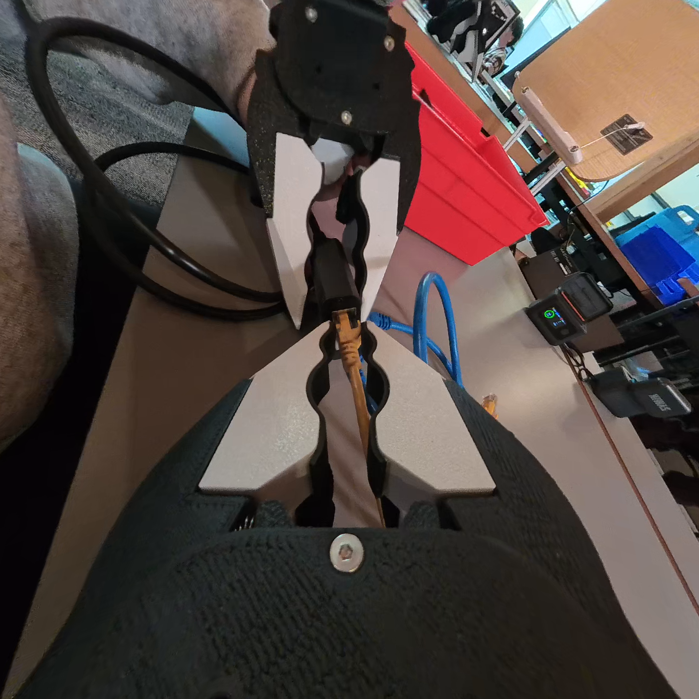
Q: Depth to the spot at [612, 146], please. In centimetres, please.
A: 50.6 cm.
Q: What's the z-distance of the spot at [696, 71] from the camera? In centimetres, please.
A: 45.6 cm.
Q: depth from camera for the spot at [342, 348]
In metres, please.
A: 0.143 m.
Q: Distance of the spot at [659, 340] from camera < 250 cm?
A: Yes.
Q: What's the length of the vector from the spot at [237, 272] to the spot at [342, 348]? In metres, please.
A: 0.093 m.
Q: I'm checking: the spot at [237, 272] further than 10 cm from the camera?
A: Yes.
